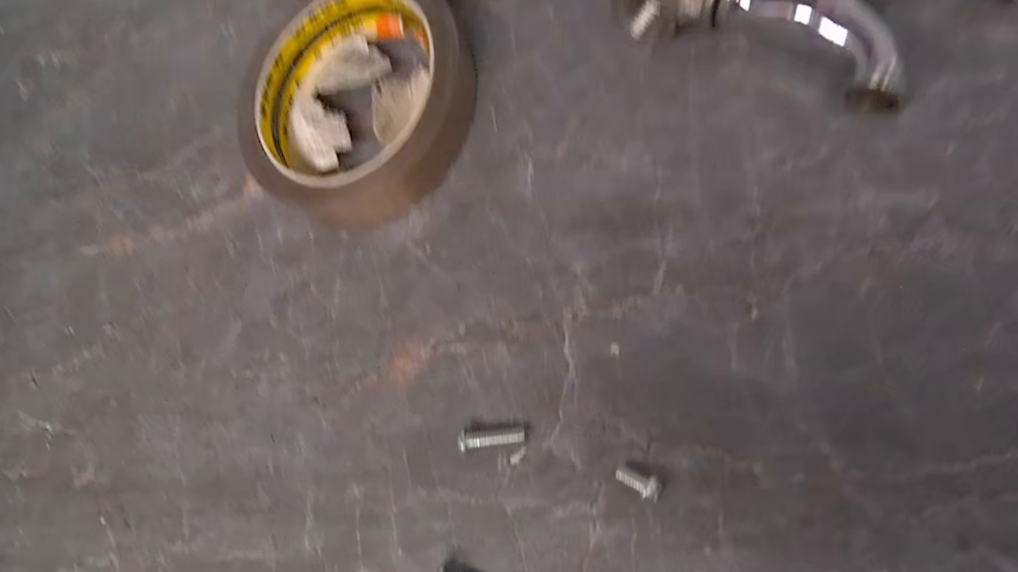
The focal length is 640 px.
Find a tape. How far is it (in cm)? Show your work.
Location: (380, 2)
Opposite edges: (279, 198), (447, 0)
Size in the image = sqrt((447 - 279)^2 + (198 - 0)^2) = 260 px
Real size ≈ 9.8 cm
Depth = focal length * real size / size in the image = 640 * 9.8 / 260 = 24.1 cm
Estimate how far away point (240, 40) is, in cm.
30.8
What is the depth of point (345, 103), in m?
0.274
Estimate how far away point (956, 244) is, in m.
0.192
